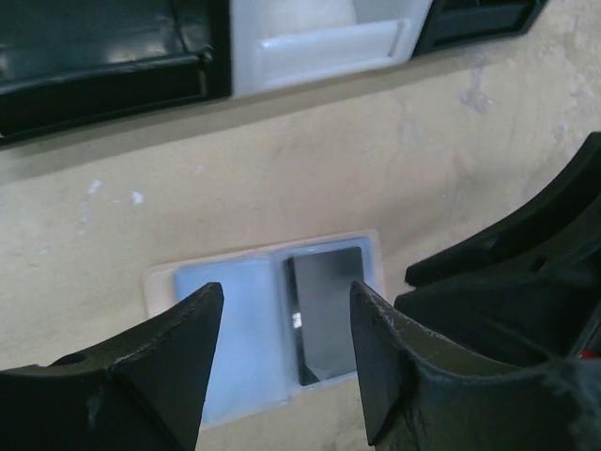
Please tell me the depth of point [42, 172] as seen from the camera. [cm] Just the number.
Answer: 18.5
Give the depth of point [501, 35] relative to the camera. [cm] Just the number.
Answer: 26.6
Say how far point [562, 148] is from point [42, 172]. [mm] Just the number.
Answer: 421
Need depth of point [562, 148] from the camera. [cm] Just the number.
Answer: 35.0
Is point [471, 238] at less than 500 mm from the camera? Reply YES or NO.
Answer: YES
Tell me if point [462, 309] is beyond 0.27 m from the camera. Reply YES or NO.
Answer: NO
